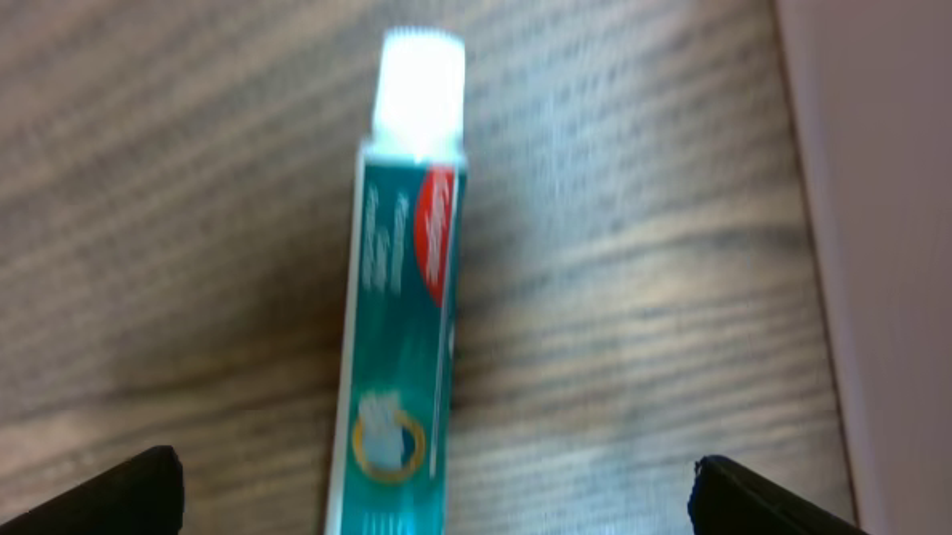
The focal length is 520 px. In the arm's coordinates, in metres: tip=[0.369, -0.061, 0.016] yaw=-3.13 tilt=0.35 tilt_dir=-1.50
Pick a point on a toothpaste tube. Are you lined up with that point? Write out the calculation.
Toothpaste tube: pixel (387, 482)
Going straight down, the gripper lands at: (436, 455)
Gap right in the picture ≈ -0.009 m
Gap up in the picture ≈ -0.005 m
Picture right, in the arm's axes = (cos(yaw), sin(yaw)) = (cos(-3.13), sin(-3.13)) = (-1.000, -0.012)
Picture up, in the arm's axes = (-sin(yaw), cos(yaw)) = (0.012, -1.000)
Move = gap right × picture right + gap up × picture up = -0.009 × (-1.000, -0.012) + (-0.005) × (0.012, -1.000) = (0.009, 0.005) m
Target = tip + move = (0.369, -0.061) + (0.009, 0.005) = (0.378, -0.056) m
Distance to move = √(0.009² + 0.005²) = 0.010 m
Lined up (within 0.02 m)? 0.010 < 0.02, so yes
